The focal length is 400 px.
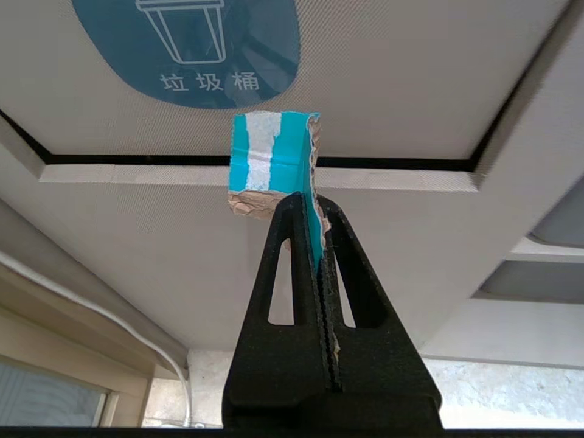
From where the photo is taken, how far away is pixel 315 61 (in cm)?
17.6

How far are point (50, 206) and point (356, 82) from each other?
0.849 ft

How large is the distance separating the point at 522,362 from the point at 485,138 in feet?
2.057

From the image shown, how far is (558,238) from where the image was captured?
1.058 feet

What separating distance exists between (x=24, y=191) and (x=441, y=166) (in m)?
0.296

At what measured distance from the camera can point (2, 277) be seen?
1.017ft

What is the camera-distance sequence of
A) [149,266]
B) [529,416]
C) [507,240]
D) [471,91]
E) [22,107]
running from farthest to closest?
[529,416] > [149,266] > [507,240] > [22,107] > [471,91]

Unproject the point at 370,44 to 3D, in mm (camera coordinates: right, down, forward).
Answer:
(31, -71, 163)

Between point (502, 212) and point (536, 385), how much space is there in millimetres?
601

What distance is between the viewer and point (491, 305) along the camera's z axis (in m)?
0.726

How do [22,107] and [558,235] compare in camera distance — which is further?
[558,235]

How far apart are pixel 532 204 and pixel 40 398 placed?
0.584 meters

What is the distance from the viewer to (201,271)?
39.2 centimetres

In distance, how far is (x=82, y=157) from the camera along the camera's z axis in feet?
0.906

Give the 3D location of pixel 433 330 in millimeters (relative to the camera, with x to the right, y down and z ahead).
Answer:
(167, 132, 475)

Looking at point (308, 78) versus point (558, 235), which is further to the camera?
point (558, 235)

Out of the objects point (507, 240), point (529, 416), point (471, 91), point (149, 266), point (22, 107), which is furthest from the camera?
point (529, 416)

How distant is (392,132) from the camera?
212 millimetres

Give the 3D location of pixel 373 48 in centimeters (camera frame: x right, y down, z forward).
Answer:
(3.3, -7.0, 16.5)

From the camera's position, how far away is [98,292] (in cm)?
44.8

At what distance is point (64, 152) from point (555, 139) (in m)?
0.295

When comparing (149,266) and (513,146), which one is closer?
(513,146)

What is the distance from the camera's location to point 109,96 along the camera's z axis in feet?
0.707
